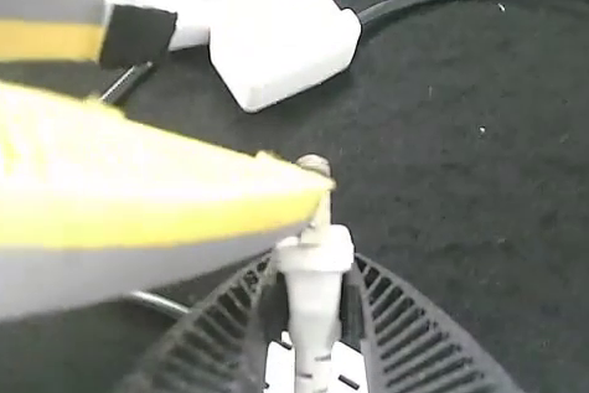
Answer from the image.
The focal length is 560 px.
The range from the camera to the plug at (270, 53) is 7.6 inches.
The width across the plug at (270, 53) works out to 1.3 inches.
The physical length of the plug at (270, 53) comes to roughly 2.1 inches.
